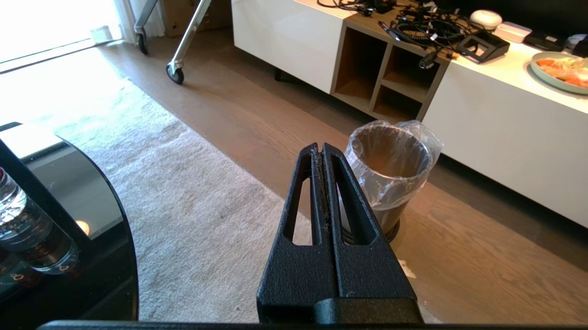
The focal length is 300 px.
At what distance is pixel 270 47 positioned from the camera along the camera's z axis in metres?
1.357

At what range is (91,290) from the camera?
1.164 ft

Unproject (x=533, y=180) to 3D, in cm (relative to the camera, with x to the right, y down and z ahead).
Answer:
(70.6, 2.9, 88.2)

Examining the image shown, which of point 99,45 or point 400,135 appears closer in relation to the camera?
point 400,135

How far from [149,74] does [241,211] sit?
97.4 centimetres

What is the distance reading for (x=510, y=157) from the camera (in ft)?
2.920

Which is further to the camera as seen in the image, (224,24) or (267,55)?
(224,24)

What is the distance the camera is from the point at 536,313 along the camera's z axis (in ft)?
2.621

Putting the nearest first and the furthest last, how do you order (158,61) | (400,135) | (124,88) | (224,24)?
(400,135) < (124,88) < (158,61) < (224,24)

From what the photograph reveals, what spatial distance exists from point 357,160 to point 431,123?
466 millimetres

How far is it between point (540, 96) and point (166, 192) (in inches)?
43.30

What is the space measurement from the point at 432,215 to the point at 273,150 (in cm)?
60.8

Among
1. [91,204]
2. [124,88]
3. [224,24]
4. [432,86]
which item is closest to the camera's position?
[91,204]

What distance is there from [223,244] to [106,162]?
554 millimetres

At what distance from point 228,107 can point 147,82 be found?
17.43 inches

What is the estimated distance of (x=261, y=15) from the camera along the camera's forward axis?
4.207ft

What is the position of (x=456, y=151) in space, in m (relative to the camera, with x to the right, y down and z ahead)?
(0.541, -0.065, 1.000)

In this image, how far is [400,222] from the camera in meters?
0.969

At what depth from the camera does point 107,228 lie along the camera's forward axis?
40.5cm

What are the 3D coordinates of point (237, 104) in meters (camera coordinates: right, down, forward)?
(-0.258, -0.300, 1.355)

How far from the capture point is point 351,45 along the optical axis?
1.122 m

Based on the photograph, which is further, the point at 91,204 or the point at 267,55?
the point at 267,55

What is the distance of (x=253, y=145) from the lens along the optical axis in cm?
117.5
